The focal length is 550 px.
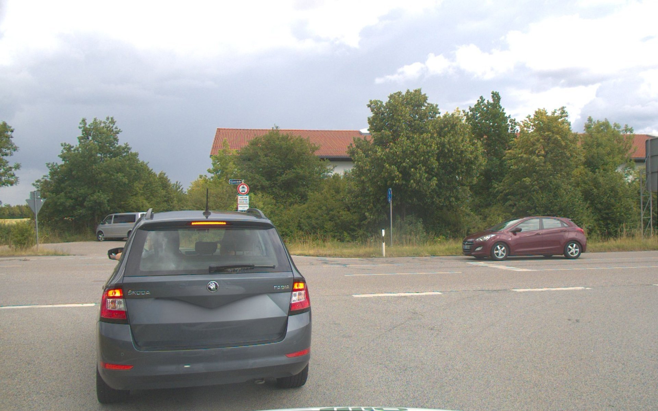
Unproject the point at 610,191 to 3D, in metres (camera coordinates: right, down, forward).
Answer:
(15.49, -0.56, 31.08)

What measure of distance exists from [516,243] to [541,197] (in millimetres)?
13033

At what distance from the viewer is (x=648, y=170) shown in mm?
26850

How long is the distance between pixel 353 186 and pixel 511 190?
10.6 metres

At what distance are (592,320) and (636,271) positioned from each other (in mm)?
6899

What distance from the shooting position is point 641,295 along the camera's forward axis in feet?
30.7

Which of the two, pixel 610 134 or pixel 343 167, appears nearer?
pixel 610 134

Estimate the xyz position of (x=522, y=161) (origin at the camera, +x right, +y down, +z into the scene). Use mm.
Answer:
(11002, -2279, 32304)

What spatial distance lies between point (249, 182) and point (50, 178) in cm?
1923

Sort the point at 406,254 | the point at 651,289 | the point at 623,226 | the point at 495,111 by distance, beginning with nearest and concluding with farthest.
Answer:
1. the point at 651,289
2. the point at 406,254
3. the point at 623,226
4. the point at 495,111

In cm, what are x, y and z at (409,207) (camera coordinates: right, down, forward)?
(488, 31, 3614)

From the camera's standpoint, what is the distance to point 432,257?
20427 mm

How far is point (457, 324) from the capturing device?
23.8 ft

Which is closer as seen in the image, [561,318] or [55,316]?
[561,318]

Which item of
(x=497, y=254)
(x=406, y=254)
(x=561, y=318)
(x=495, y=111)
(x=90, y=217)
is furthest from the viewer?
(x=90, y=217)

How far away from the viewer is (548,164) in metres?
31.5

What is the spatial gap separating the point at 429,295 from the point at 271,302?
6.20 metres

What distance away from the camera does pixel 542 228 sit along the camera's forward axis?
1993 centimetres

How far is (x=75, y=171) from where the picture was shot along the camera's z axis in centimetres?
4300

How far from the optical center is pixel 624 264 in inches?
619

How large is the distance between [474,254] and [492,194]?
54.3 feet

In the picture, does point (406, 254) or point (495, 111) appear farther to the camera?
point (495, 111)

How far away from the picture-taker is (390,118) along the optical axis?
30.6 m
